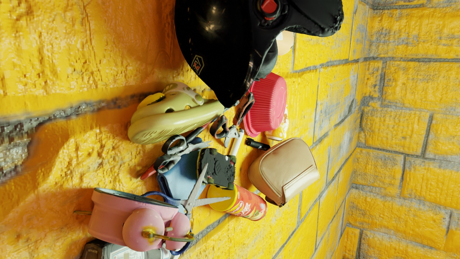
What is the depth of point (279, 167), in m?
0.865
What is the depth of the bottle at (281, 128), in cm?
94.3
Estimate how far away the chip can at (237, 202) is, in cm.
79.8
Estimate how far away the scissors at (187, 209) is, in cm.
56.1
